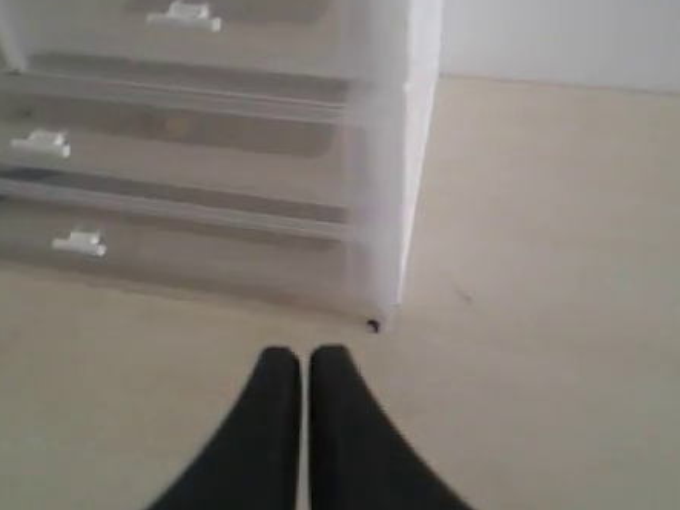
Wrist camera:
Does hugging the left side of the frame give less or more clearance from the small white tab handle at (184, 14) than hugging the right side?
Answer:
less
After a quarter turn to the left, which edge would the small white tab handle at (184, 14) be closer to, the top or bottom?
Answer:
bottom
